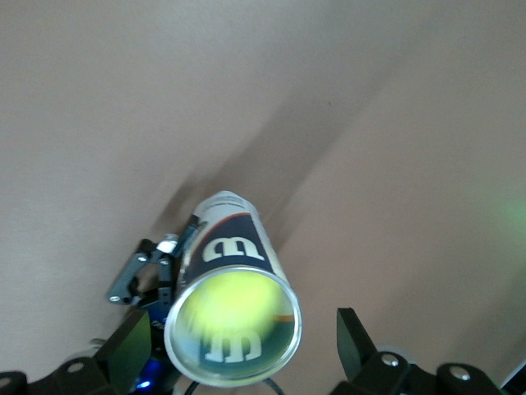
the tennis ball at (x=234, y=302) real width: 55 millimetres
